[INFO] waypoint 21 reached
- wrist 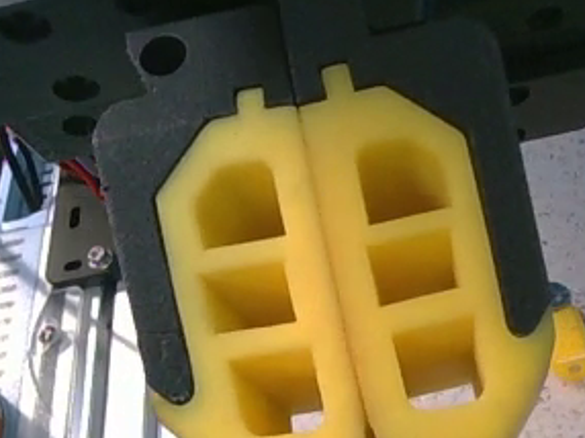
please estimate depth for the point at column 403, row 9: approx. 9.9 cm
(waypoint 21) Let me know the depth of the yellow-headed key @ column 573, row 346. approx. 35.4 cm
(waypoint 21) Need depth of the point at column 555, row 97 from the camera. approx. 14.2 cm
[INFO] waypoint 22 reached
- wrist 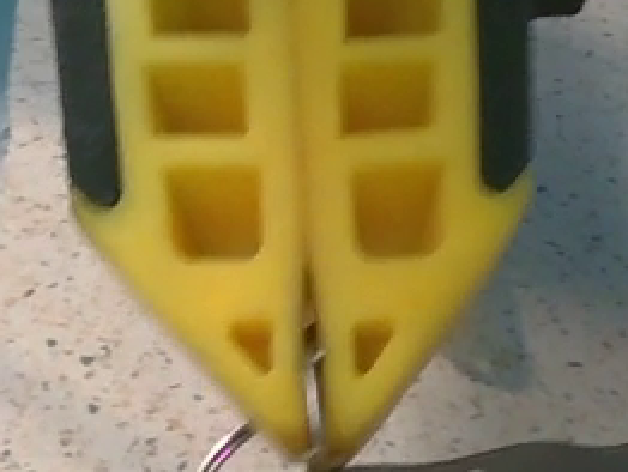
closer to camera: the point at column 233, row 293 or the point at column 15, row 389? the point at column 233, row 293
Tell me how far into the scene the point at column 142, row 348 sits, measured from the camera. approx. 29.0 cm
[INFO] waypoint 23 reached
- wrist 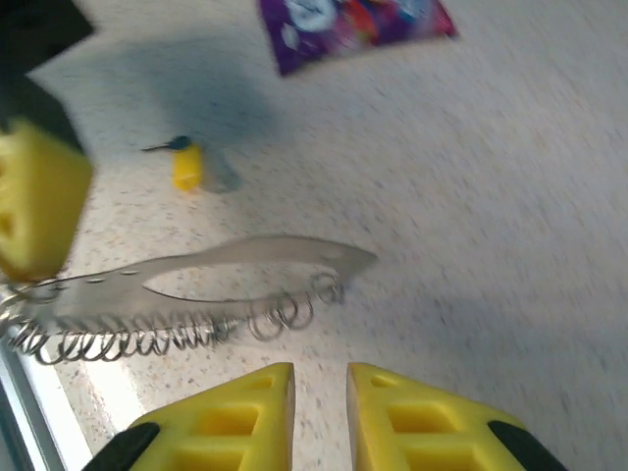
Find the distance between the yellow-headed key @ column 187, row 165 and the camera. approx. 29.0 cm
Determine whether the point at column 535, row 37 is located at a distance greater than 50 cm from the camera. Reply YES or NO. NO
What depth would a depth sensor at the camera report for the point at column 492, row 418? approx. 6.4 cm
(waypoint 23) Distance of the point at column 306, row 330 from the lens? approx. 25.3 cm
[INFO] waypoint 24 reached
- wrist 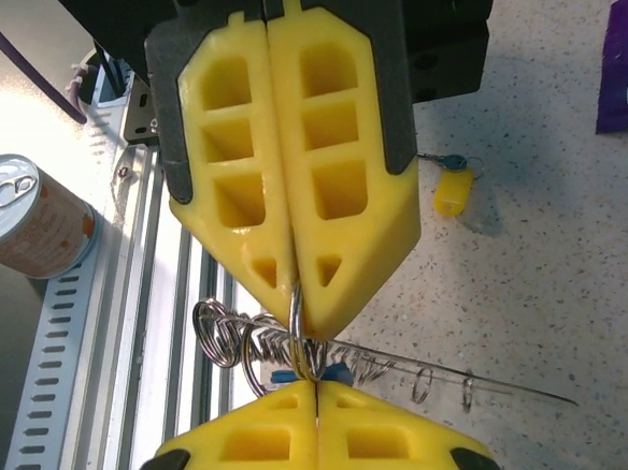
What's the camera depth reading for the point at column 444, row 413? approx. 24.5 cm
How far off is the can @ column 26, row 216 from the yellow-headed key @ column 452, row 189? approx. 29.1 cm
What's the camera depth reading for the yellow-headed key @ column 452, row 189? approx. 29.7 cm
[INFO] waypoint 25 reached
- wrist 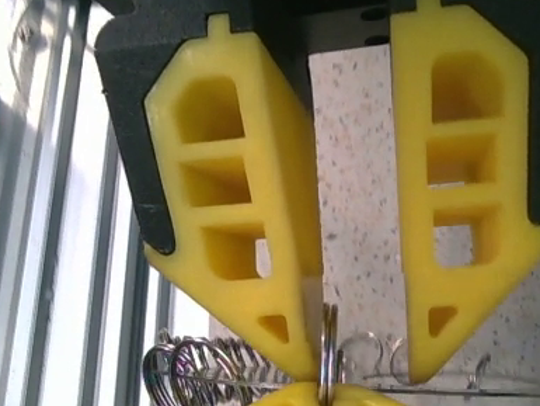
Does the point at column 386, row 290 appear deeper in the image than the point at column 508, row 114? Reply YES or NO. YES
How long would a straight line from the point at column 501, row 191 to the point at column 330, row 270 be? approx. 20.0 cm
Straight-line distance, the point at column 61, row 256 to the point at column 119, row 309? approx. 4.6 cm
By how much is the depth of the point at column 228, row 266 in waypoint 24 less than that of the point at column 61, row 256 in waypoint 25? 22.2 cm
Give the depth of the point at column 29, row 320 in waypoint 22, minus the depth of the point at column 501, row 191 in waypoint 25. 21.0 cm
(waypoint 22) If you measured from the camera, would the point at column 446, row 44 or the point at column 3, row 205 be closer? the point at column 446, row 44
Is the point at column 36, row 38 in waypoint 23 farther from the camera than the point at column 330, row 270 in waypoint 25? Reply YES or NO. NO
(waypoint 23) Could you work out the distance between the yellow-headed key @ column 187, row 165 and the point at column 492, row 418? approx. 27.3 cm
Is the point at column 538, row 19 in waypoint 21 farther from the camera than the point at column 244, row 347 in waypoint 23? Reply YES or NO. NO
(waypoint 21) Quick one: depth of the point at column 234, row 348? approx. 9.8 cm
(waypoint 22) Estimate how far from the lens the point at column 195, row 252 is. approx. 11.0 cm
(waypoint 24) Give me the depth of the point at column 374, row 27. approx. 8.1 cm
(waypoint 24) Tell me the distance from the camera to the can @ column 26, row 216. approx. 27.8 cm
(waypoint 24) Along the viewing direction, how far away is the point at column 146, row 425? approx. 27.0 cm
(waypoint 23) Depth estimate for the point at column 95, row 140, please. approx. 31.0 cm
